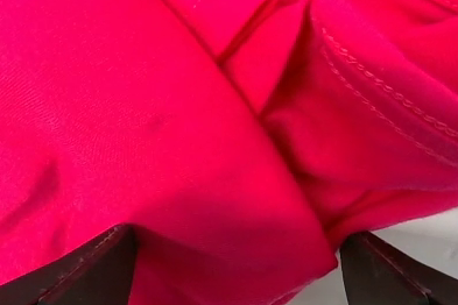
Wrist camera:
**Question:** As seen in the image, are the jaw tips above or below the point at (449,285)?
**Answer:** In the image, the jaw tips are above the point at (449,285).

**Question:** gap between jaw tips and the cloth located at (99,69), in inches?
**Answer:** Close to 2.6 inches.

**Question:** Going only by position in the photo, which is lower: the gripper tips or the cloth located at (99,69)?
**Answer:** In the photo, the gripper tips appear lower than the cloth located at (99,69).

